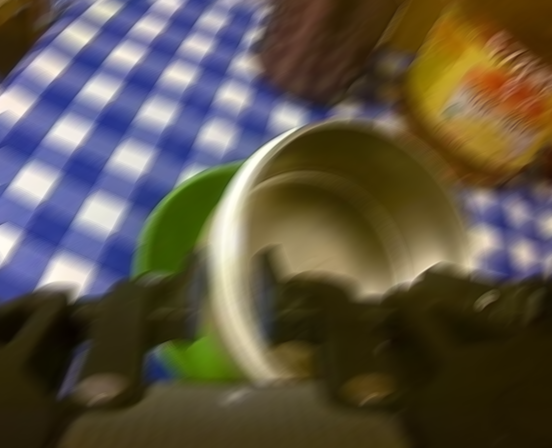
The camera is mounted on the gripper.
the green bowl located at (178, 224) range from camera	245 mm
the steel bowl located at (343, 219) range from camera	214 mm
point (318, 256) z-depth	211 mm
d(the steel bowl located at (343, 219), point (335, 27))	233 mm
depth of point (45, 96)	329 mm
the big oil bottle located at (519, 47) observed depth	316 mm
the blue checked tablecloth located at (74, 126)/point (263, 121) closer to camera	the blue checked tablecloth located at (74, 126)
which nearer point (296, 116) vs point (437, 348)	point (437, 348)
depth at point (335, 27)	373 mm
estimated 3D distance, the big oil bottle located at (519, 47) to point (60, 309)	371 mm
